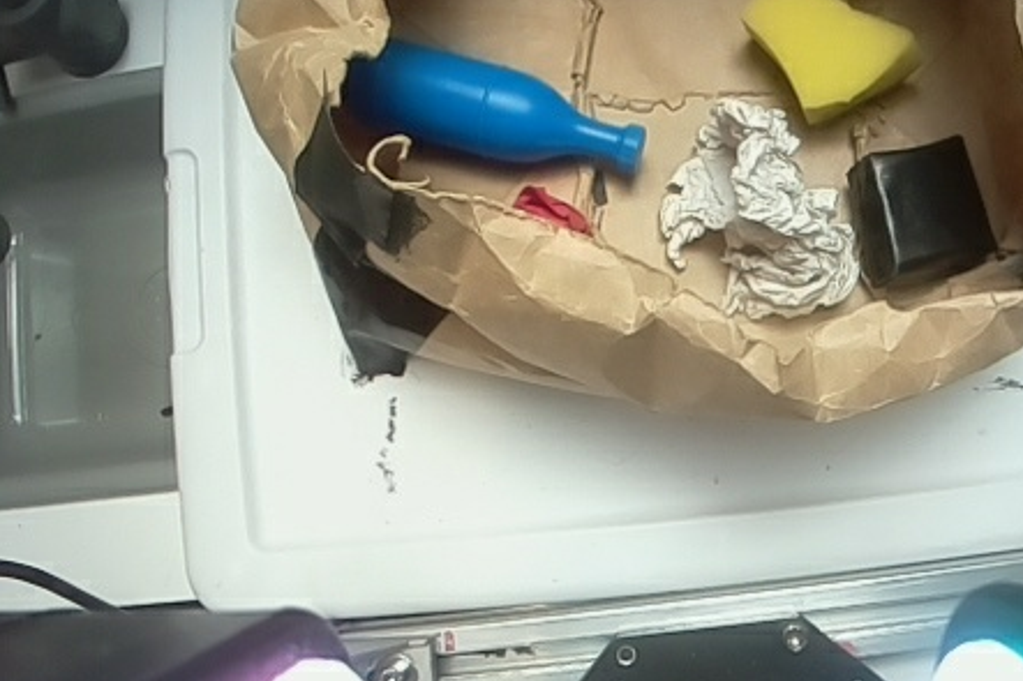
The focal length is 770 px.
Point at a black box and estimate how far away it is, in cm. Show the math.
Position in the image: (917, 211)
Edges: (896, 150), (936, 282)
Size in the image = √((936 - 896)² + (282 - 150)²) = 138 px
True size ≈ 5.0 cm
Distance = focal length · true size / size in the image = 770 · 5.0 / 138 = 27.9 cm
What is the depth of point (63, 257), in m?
0.308
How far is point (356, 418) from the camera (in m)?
0.285
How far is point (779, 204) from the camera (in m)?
0.254
